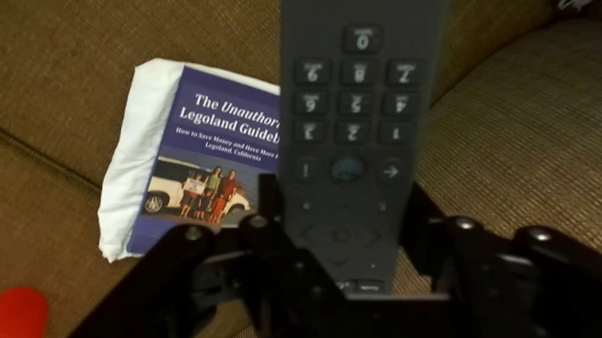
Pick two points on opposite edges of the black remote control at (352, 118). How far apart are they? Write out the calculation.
True size ≈ 4.5 cm
Edges: (280, 115), (423, 122)
Size in pixels = √((423 − 280)² + (122 − 115)²) = 143 px
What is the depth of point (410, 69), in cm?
12.6
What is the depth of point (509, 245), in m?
0.12
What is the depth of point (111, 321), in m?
0.09
